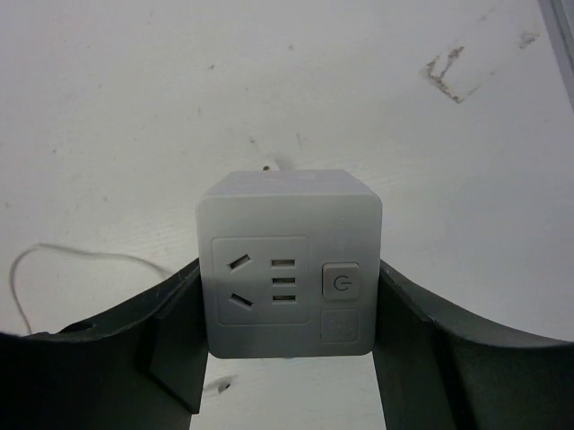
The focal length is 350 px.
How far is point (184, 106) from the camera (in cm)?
32.7
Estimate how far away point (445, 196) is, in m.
0.30
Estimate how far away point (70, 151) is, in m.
0.34
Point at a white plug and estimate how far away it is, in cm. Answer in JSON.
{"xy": [290, 239], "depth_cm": 10.6}
